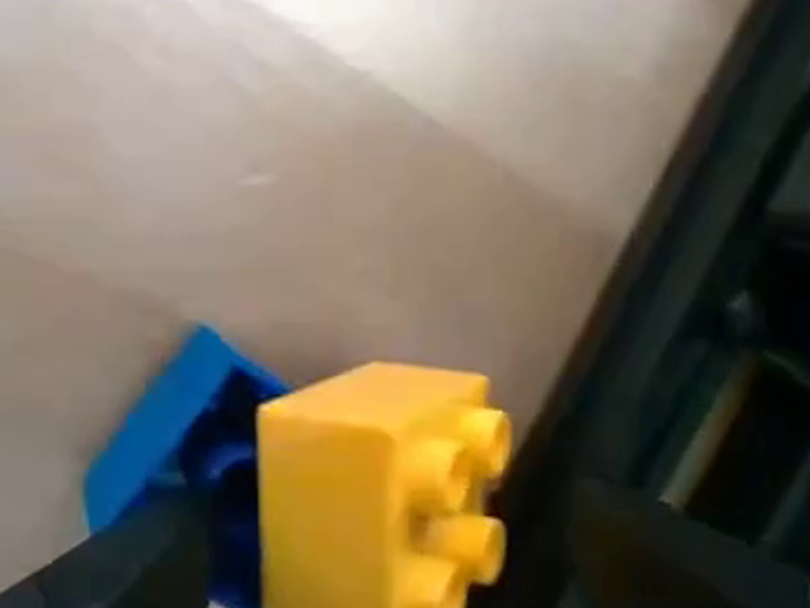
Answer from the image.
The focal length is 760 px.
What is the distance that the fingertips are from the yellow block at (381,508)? The gap is 2.2 cm.
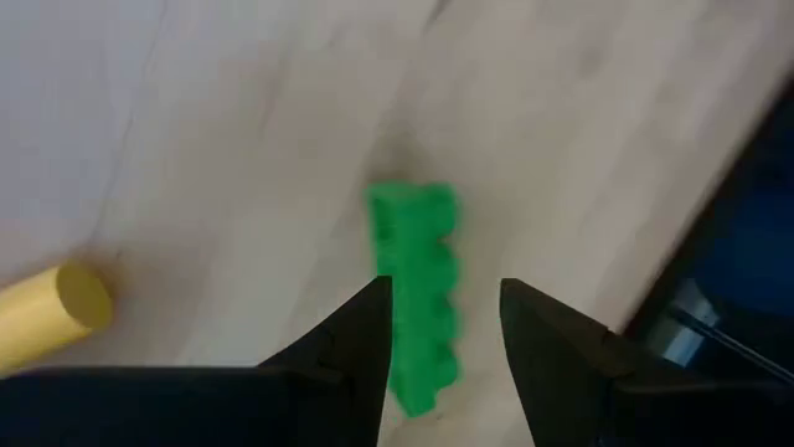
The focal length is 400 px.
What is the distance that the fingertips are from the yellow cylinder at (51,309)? The gap is 15.0 cm.
